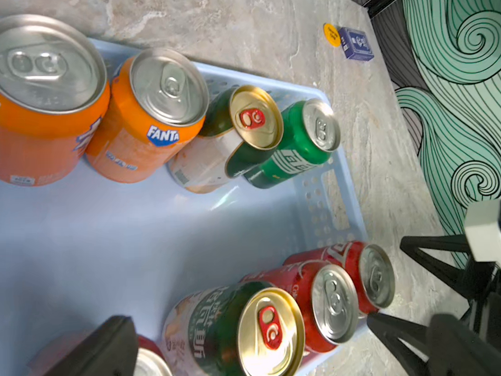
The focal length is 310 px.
The side-to-side move that centers the gripper on the gold-topped can at (233,330) is 2.8 centimeters left.
Distance from the claw tips to the red can at (318,283) is estimated at 15.0 centimeters.
To be in line with the orange can at (33,70), the fingertips should slide 12.6 centimeters left.
The up/down offset of the orange can at (33,70) from the tool axis, in the end effector's frame, is 5.5 centimeters up.
